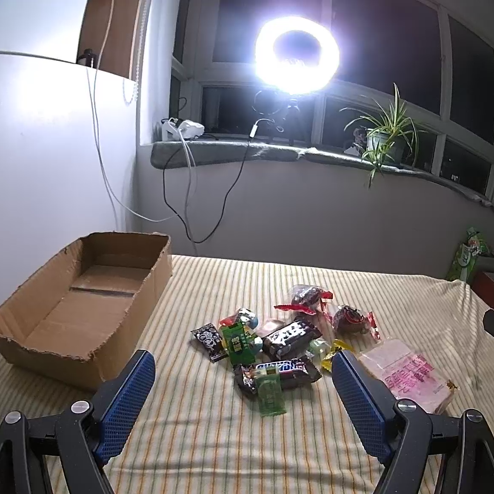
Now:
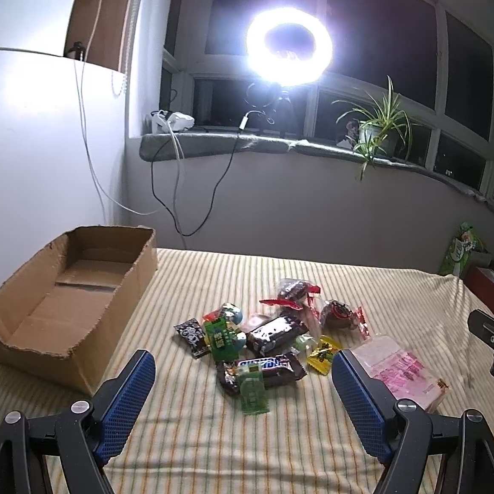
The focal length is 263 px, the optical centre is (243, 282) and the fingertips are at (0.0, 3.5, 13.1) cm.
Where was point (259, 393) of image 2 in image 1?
[276, 395]
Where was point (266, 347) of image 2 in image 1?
[282, 351]
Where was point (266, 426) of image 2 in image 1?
[283, 427]
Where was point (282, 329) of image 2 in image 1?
[297, 334]
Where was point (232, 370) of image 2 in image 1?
[250, 373]
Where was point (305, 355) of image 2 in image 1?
[319, 358]
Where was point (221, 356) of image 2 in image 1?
[238, 360]
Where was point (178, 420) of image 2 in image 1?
[198, 421]
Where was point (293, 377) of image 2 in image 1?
[309, 379]
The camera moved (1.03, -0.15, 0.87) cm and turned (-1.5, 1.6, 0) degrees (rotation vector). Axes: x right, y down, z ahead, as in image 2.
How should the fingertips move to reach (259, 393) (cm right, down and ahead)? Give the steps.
In image 1: (276, 395)
Lens distortion: small
With the camera's turn undone = (276, 395) rotated by (1.5, -1.6, 0) degrees = (268, 387)
Parallax in x = 268 - 259 = 9 px, too small to triangulate
Estimated depth ≈ 22.1 cm
Right of the camera ≈ 1.4 cm
Down from the camera ≈ 9.9 cm
From the fingertips = (right, down, depth) - fingertips = (1.4, 9.9, 22.1) - (0.0, 3.5, 13.1) = (1.4, 6.4, 9.0) cm
Would closing now pinch that exact spot? no
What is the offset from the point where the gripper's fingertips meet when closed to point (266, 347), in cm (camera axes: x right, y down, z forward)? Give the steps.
In image 1: (282, 351)
Lens distortion: small
With the camera's turn undone = (282, 351) rotated by (1.5, -1.6, 0) degrees = (274, 343)
Parallax in x = 274 - 266 = 8 px, too small to triangulate
Estimated depth ≈ 26.7 cm
Right of the camera ≈ 2.4 cm
Down from the camera ≈ 6.8 cm
From the fingertips = (right, down, depth) - fingertips = (2.4, 6.8, 26.7) - (0.0, 3.5, 13.1) = (2.4, 3.3, 13.6) cm
Would closing now pinch that exact spot? no
